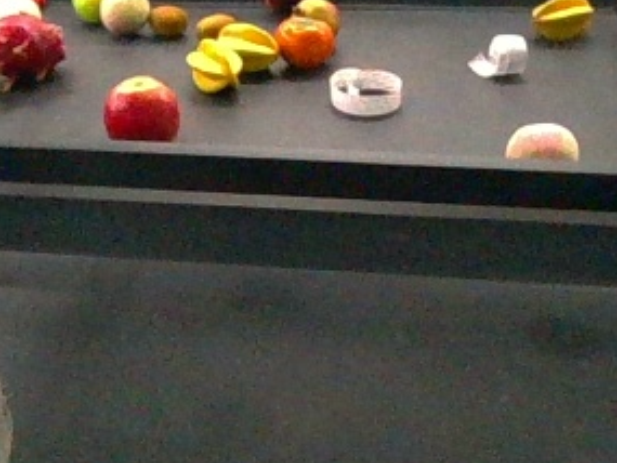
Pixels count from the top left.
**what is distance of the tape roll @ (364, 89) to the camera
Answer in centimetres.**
116.3 cm.

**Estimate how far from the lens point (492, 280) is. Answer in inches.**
Point (492, 280) sits about 32.8 in away.

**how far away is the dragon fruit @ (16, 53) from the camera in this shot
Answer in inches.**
That's 46.1 in.

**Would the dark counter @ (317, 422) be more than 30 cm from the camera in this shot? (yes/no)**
yes

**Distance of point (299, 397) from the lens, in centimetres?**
70.3 cm or so.

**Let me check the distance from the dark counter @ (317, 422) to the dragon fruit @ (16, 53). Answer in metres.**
Just about 0.756 m.

